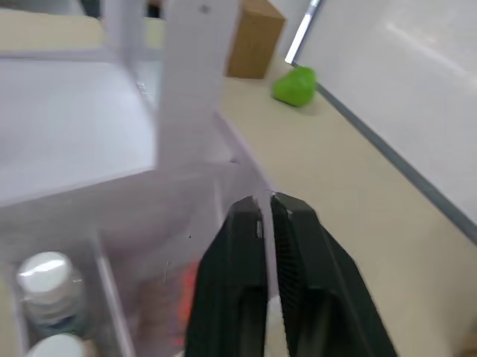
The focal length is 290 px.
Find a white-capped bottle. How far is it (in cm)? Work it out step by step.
Location: (52, 285)
Endpoints: (24, 300), (84, 290)
Apparent size = √((84 - 24)² + (300 - 290)²) = 61 px
Actual size ≈ 3.3 cm
Distance from the camera = focal length × actual size / apparent size = 290 × 3.3 / 61 = 15.7 cm
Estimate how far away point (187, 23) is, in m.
0.133
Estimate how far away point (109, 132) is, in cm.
22.4
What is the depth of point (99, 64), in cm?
28.5
